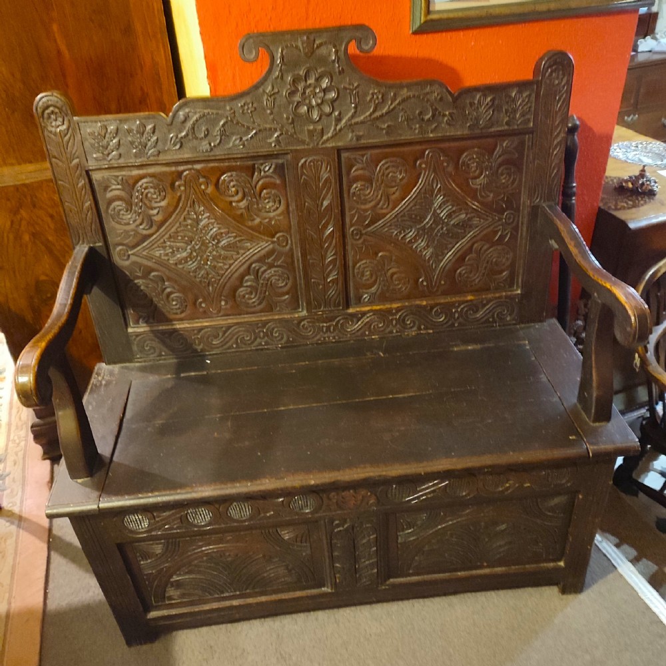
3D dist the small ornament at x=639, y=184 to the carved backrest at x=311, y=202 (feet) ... 2.7
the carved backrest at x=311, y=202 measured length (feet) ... 3.2
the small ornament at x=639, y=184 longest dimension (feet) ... 0.3
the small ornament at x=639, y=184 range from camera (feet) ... 7.0
